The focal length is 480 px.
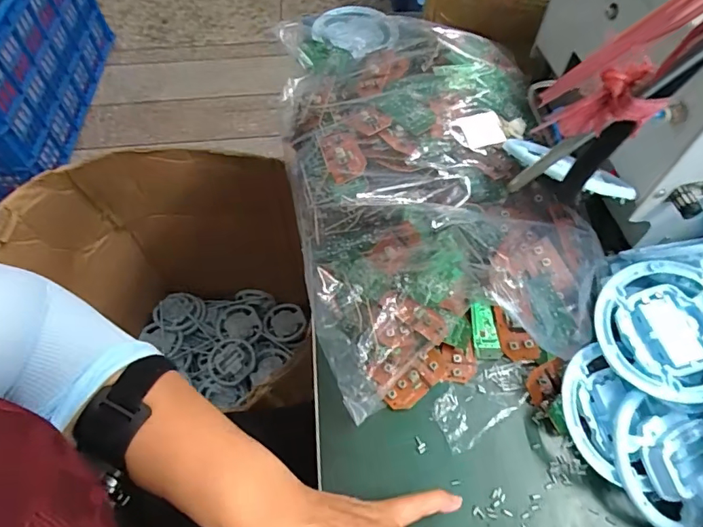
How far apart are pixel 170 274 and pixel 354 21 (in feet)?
2.221

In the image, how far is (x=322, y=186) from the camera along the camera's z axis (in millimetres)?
391

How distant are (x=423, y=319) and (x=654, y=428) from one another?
0.611 feet

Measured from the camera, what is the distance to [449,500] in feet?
1.078

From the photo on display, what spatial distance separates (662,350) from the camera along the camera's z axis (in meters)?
0.362

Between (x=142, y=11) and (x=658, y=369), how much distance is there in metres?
2.043

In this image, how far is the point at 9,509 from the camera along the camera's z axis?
7.63 inches

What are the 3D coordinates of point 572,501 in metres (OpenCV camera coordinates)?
(0.164, 0.177, 0.354)

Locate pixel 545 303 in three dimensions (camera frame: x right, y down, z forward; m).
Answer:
(0.163, 0.034, 0.401)

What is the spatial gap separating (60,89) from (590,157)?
5.333 ft

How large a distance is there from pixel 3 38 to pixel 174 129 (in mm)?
445

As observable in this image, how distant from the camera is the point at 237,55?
184.0cm

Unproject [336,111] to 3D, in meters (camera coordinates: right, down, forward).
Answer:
(-0.014, -0.144, 0.456)

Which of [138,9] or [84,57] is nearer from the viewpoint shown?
[84,57]

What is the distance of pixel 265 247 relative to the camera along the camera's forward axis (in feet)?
3.265

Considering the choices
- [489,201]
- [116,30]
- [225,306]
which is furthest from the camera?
[116,30]

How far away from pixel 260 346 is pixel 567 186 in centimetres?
91.9

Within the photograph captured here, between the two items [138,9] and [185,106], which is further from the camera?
[138,9]

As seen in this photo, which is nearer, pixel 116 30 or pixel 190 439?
pixel 190 439

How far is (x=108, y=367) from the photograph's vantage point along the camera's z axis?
0.309 meters

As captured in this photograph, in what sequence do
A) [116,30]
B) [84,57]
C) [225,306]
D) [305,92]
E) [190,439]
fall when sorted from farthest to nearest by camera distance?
[116,30] → [84,57] → [225,306] → [305,92] → [190,439]

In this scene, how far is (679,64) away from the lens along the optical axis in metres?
0.189

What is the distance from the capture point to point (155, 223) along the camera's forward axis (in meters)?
0.929
